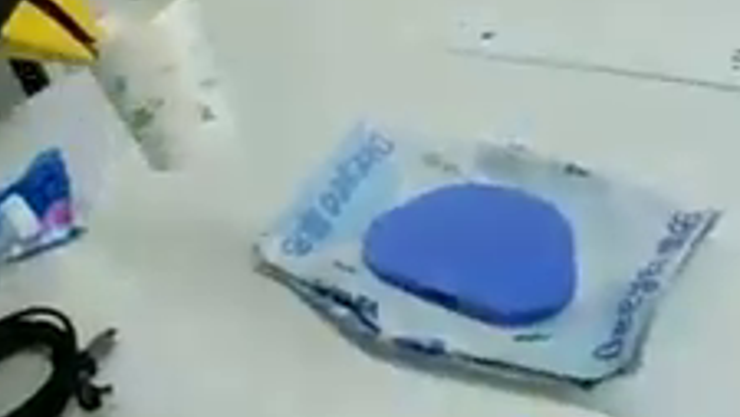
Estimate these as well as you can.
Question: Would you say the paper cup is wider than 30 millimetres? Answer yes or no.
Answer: Yes.

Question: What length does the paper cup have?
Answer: 83 millimetres.

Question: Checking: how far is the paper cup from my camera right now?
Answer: 333 millimetres.

